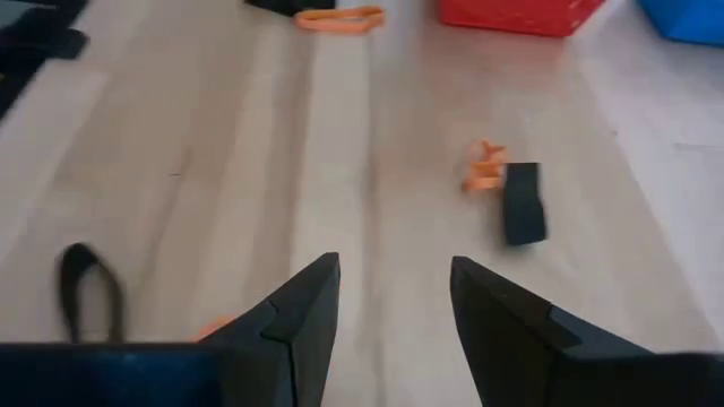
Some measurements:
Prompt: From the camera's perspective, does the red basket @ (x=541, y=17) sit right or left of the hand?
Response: right

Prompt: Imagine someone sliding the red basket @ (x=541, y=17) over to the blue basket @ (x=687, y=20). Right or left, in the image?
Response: right

